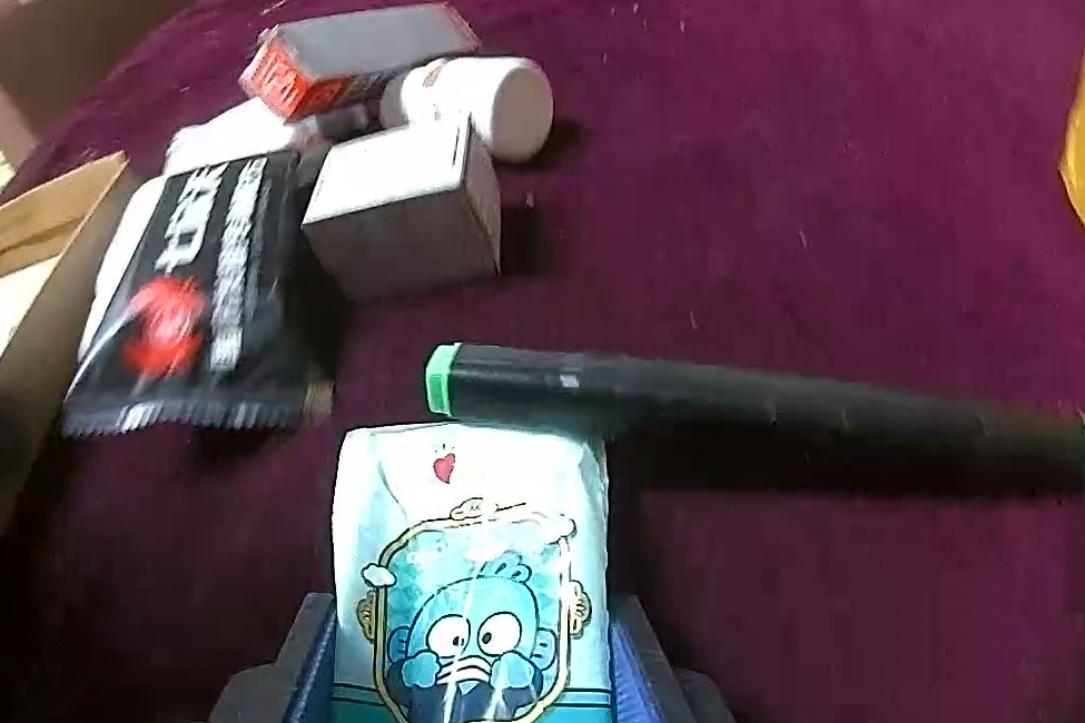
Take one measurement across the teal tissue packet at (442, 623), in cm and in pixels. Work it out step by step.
Physical size ≈ 4.6 cm
Edges: (338, 626), (606, 619)
Size in the image = √((606 - 338)² + (626 - 619)²) = 268 px
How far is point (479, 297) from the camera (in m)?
0.186
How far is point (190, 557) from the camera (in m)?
0.171
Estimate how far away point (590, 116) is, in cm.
22.0
